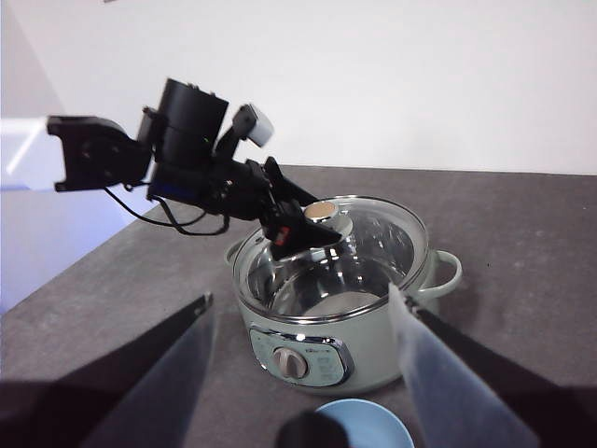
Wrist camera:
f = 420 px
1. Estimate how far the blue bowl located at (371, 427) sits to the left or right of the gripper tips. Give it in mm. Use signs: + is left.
-67
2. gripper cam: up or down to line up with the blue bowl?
down
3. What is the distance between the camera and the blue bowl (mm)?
425
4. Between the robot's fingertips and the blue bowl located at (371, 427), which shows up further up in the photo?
the robot's fingertips
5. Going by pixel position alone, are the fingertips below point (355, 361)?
no
